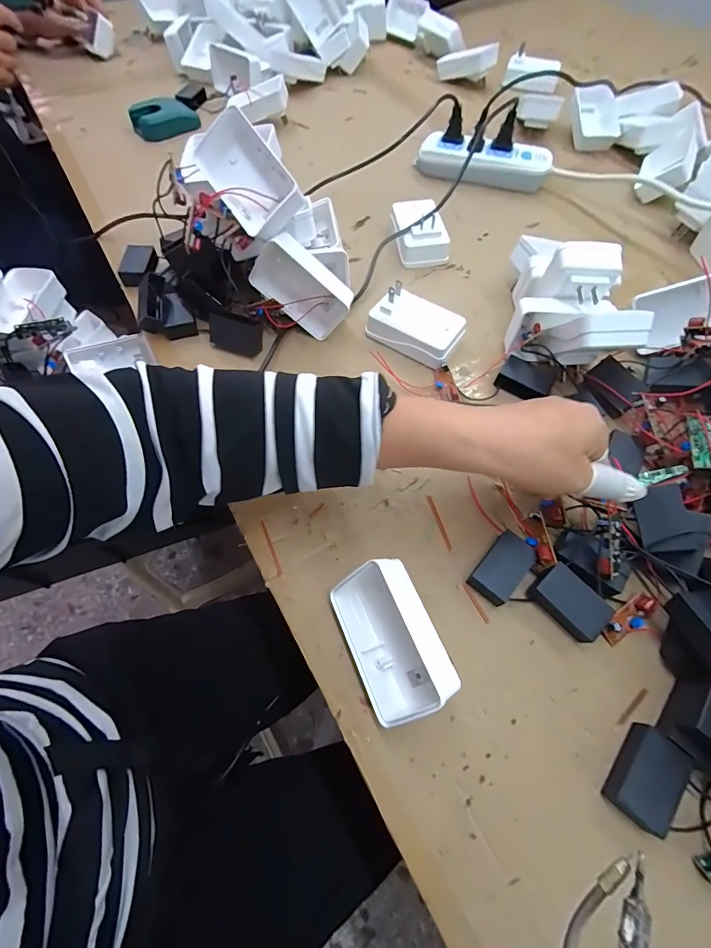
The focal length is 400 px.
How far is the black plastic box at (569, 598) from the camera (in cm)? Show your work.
Opposite edges: (538, 575), (602, 632)
Real size ~ 6.0 cm
Size in the image = sqrt((602 - 538)**2 + (632 - 575)**2) = 86 px
Distance from the camera = focal length * real size / size in the image = 400 * 6.0 / 86 = 27.9 cm
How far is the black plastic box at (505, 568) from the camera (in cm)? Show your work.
Opposite edges: (525, 540), (483, 596)
Real size ~ 5.2 cm
Size in the image = sqrt((525 - 483)**2 + (596 - 540)**2) = 70 px
Distance from the camera = focal length * real size / size in the image = 400 * 5.2 / 70 = 29.7 cm
